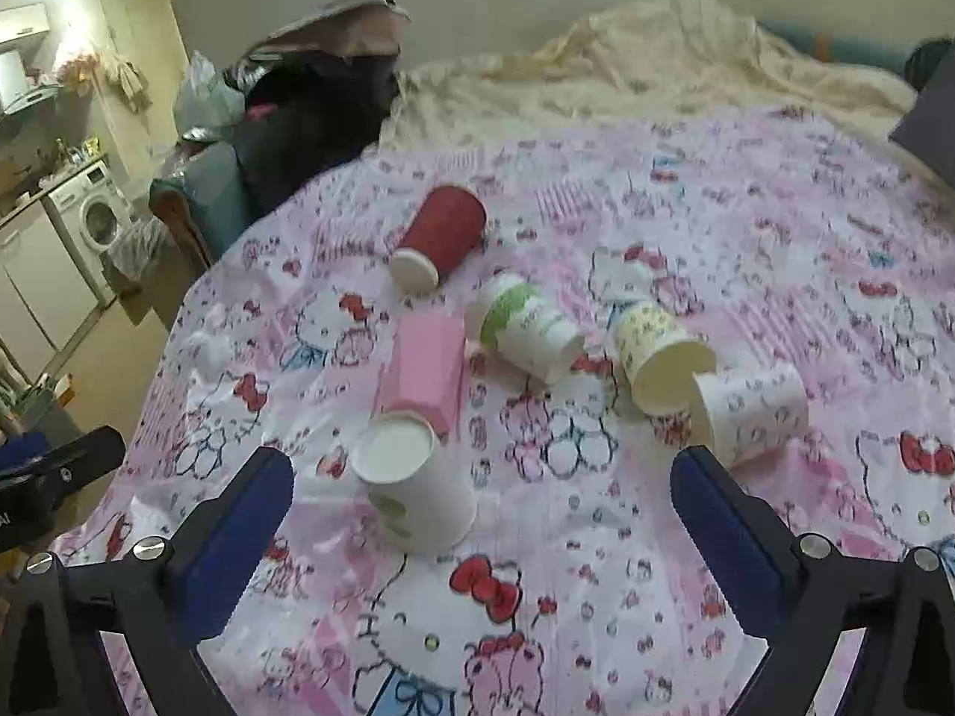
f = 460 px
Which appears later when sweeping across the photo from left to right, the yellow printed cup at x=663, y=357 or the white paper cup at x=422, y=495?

the yellow printed cup

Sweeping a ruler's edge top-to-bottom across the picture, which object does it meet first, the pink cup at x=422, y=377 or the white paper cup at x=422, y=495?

the pink cup

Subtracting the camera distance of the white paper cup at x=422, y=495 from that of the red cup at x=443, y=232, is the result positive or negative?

positive

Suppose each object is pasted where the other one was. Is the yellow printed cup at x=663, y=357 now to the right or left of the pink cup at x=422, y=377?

left

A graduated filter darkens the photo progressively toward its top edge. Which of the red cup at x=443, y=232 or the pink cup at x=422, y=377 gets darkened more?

the red cup

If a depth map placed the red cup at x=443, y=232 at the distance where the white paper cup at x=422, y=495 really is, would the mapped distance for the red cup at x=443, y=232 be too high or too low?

too low

